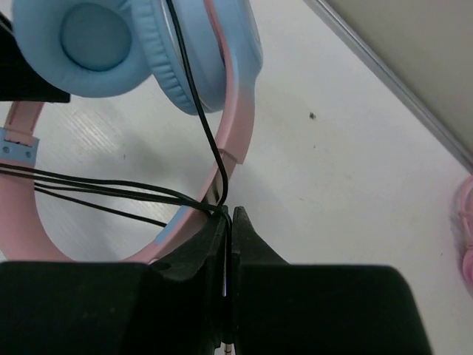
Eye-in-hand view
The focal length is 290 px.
<question>The ear cups located at (133, 44): left or right of the hand?</question>
<answer>left</answer>
<question>Which side would I find the headband located at (22, 222) on relative to my fingers, left or right?</question>
<answer>left</answer>
<question>How far must the jaws travel forward to reach the level of the headband located at (22, 222)?</question>
<answer>0.7 inches</answer>
